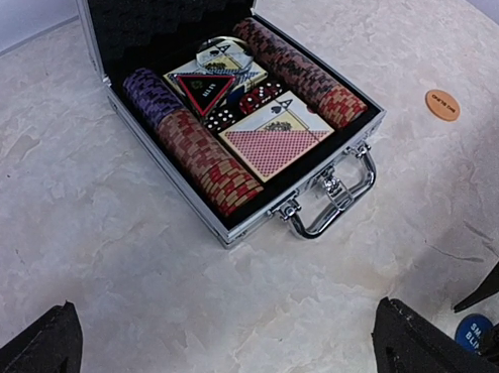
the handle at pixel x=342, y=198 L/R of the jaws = right
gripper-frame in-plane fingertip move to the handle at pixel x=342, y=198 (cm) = 10.6 to the right, then 8.1 down
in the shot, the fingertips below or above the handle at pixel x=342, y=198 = below
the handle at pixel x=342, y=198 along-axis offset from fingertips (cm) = 18.6
